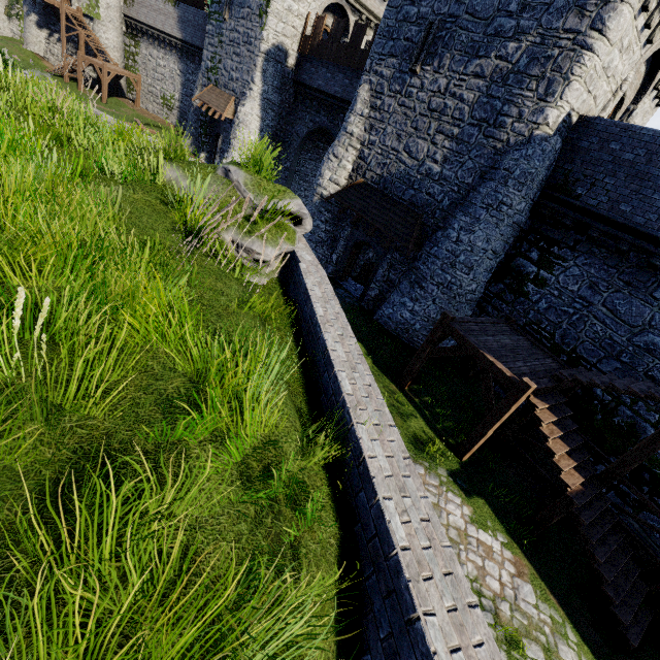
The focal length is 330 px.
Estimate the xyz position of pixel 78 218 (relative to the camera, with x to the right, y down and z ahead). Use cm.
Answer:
(-289, -129, 379)

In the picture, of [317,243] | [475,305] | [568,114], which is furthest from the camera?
[317,243]

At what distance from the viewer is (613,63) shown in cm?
1081

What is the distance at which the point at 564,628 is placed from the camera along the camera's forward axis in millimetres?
6910

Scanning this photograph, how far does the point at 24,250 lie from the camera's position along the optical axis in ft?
11.1

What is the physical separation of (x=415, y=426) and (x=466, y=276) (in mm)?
6391

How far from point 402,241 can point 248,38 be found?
2036 cm

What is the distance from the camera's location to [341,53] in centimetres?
2025

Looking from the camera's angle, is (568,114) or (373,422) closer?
(373,422)

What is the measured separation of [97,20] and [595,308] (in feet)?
164

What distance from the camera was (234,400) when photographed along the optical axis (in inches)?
112

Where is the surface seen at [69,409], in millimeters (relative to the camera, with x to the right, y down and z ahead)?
(-1712, 526, 2170)

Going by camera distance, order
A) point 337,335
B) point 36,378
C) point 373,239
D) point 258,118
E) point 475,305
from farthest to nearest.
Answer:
point 258,118 > point 373,239 > point 475,305 > point 337,335 > point 36,378

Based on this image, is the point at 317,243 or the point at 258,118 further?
the point at 258,118

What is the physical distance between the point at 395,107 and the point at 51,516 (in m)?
18.0

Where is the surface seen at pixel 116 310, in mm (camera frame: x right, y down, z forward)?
(-2124, -189, 3275)

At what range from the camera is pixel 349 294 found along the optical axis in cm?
1798

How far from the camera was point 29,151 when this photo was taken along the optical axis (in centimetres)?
481

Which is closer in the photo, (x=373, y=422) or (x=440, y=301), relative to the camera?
(x=373, y=422)

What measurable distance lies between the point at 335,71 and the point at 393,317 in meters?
17.2

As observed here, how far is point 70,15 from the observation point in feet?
106

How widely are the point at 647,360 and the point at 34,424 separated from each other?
1467 cm

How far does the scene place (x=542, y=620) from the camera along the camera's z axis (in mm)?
6871
